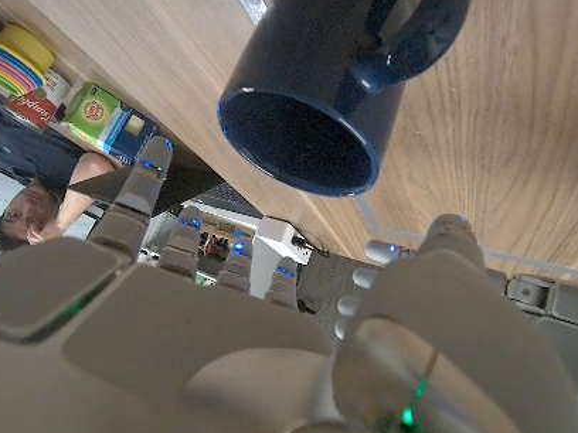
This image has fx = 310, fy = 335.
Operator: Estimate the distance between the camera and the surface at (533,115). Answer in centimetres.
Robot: About 20.7 centimetres from the camera.
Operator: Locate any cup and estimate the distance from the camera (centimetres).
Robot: (339,79), 11.8 centimetres
